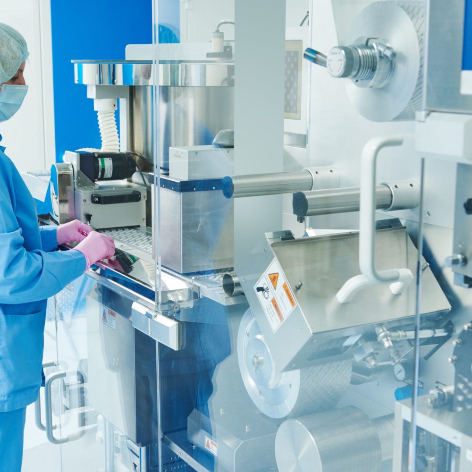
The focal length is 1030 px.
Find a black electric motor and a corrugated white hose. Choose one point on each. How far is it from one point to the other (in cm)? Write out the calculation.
Black electric motor: pixel (106, 165), depth ≈ 395.3 cm
Corrugated white hose: pixel (105, 126), depth ≈ 406.8 cm
Gap across the image ≈ 16.4 cm
Depth gap = 406.8 - 395.3 = 11.5 cm
Total distance = √(gap across the image² + depth gap²) = √(16.4² + 11.5²) = 20.0 cm
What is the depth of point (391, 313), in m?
2.71
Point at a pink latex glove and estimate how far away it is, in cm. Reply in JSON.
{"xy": [96, 248], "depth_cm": 355.3}
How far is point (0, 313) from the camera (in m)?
3.47
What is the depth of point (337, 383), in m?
2.87
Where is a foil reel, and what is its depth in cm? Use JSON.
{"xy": [289, 382], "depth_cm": 295.0}
